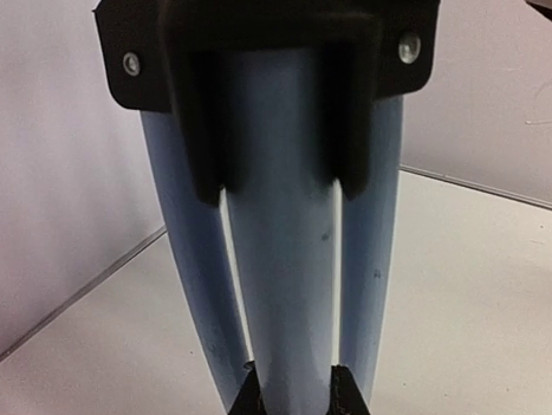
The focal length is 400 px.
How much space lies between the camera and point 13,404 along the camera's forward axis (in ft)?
1.015

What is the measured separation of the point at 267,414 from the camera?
0.244ft

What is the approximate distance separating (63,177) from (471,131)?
0.579 meters

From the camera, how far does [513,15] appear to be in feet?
1.500

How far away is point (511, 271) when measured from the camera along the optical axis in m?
0.428

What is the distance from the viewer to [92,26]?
0.367 m

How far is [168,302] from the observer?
1.415ft

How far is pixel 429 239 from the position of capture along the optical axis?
49.3cm

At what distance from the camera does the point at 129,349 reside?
0.376m

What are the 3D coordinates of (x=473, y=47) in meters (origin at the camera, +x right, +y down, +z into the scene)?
(0.292, -0.234, 0.513)

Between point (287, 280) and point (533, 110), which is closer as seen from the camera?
point (287, 280)

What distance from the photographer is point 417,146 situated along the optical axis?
2.099 feet

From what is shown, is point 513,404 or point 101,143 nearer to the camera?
point 513,404

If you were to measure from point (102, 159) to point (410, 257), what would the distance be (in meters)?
0.385

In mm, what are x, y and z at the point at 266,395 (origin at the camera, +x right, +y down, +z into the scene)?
(-2, 36, 72)

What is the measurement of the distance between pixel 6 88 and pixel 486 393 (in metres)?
0.525

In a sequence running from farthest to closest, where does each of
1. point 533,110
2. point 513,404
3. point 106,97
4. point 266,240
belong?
point 533,110, point 106,97, point 513,404, point 266,240

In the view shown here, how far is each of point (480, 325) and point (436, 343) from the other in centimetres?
5.6

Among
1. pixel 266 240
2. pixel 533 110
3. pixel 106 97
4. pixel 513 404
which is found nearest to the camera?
pixel 266 240

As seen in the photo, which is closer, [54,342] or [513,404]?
[513,404]

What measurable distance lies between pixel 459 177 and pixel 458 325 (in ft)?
1.076

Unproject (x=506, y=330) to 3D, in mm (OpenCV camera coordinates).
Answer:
(237, 133, 359)

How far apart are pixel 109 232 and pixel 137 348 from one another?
16.4cm
